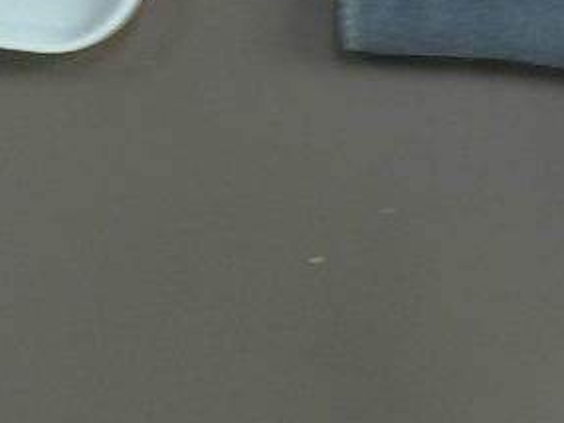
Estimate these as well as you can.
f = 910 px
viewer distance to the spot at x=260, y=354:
0.338 m
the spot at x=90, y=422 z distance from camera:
0.350 m
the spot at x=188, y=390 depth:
0.343 m
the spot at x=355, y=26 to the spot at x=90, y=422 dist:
0.175 m
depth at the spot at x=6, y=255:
0.356 m
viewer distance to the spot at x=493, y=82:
0.322 m
